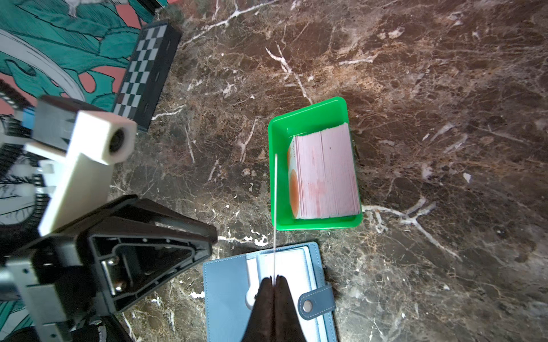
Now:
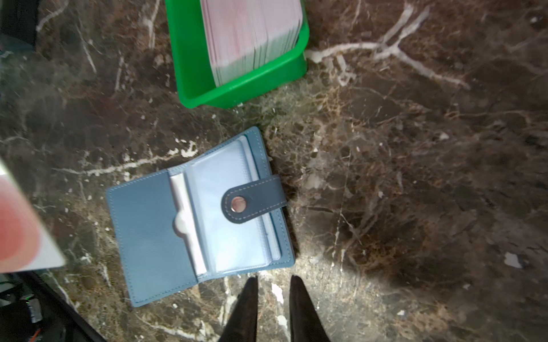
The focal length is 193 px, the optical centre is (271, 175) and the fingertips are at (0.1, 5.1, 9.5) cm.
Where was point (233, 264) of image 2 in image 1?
out of view
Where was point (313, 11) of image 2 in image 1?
[360, 179]
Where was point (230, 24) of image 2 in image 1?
[315, 197]
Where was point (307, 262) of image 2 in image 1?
out of view
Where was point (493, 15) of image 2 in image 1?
[474, 221]
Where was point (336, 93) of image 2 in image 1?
[374, 236]
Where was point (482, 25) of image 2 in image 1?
[468, 224]
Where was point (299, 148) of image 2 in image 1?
[346, 265]
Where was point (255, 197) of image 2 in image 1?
[317, 302]
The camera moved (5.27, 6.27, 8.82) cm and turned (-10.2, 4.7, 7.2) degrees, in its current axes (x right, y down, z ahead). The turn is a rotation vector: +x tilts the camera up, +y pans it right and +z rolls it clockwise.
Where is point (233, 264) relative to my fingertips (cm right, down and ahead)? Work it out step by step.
Same point in image 1: out of view, so can't triangulate
Depth by eye ≈ 15.8 cm
Right of the camera ≈ -3.0 cm
Down from the camera ≈ 6.7 cm
Offset = (right, down, depth) - fingertips = (-3.0, 6.7, 15.8) - (0.1, 5.1, 9.5) = (-3.1, 1.6, 6.3) cm
Between the fingers? no
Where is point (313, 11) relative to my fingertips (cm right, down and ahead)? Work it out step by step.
Same point in image 1: (360, 179)
Lens distortion: small, but non-square pixels can throw off triangulation
Depth by eye ≈ 14.0 cm
Right of the camera ≈ 3.1 cm
Down from the camera ≈ -11.2 cm
Offset = (right, down, depth) - fingertips = (3.1, -11.2, 14.0) - (0.1, 5.1, 9.5) = (3.0, -16.3, 4.5) cm
Between the fingers? no
